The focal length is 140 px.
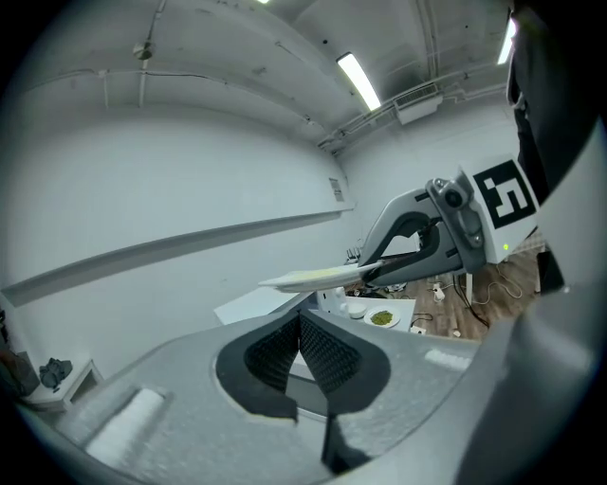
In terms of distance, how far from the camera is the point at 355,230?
3649 mm

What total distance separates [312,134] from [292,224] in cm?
212.2

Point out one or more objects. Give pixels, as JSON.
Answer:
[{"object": "plate", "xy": [313, 278]}]

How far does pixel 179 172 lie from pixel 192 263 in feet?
2.864

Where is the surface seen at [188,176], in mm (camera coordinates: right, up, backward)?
(-1085, 610, -1100)

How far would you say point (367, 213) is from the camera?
3.558 m

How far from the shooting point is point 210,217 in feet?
3.973

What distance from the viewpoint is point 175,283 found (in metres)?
0.994

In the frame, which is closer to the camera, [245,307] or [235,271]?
[245,307]

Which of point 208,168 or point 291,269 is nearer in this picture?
point 208,168

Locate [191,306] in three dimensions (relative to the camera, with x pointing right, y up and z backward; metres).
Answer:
(-0.997, -0.601, -1.041)

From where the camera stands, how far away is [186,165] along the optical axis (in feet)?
3.575

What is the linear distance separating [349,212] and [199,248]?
11.112 ft

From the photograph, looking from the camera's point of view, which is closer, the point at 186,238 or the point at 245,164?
the point at 186,238

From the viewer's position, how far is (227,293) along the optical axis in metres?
1.307

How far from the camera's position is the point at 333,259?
8.876ft

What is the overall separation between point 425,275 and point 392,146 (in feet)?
13.292

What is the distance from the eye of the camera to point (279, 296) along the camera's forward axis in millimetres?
464
